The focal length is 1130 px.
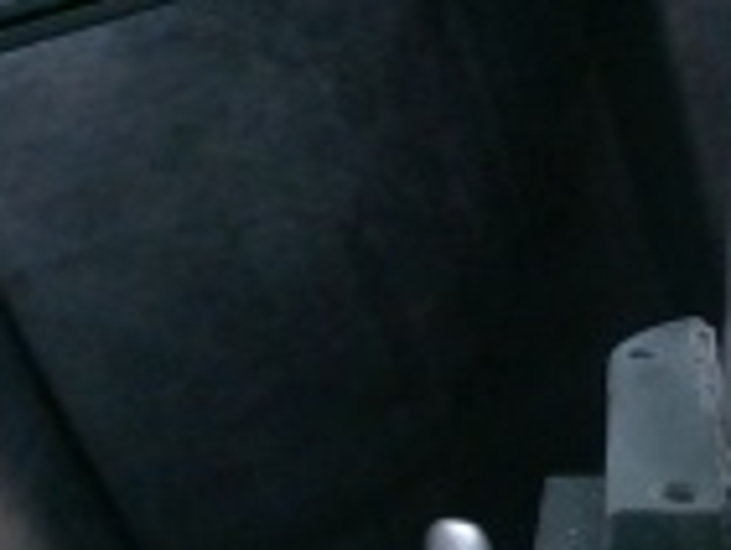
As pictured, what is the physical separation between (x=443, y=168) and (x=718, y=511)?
1.331m

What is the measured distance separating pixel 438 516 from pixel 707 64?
730 millimetres

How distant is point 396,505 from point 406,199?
0.376 metres

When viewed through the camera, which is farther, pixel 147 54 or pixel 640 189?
pixel 640 189

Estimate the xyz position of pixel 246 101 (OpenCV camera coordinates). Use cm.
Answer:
(-11.9, -18.7, 130.8)

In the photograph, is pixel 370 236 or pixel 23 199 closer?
pixel 23 199

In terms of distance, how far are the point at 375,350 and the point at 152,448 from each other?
271 mm

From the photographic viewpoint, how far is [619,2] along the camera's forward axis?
1.478m

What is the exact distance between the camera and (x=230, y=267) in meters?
1.318

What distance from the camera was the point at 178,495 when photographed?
1.318 meters

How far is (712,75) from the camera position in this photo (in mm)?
1559

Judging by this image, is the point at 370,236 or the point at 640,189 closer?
the point at 370,236

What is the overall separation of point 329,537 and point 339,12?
0.610 metres

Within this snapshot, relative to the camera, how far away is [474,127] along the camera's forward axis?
4.618ft

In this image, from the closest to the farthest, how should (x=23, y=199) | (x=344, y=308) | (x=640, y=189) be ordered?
(x=23, y=199)
(x=344, y=308)
(x=640, y=189)

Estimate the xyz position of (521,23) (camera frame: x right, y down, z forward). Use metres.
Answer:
(0.196, -0.312, 1.419)

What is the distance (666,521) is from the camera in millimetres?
75

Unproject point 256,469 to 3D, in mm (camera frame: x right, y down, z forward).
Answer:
(-117, 224, 1344)

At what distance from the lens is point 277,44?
131.4 centimetres

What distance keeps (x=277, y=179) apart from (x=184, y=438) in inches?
11.99

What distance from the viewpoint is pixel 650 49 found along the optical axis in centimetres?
150.6

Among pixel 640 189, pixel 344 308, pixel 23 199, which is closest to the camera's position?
pixel 23 199

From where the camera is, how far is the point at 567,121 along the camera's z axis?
1.459m
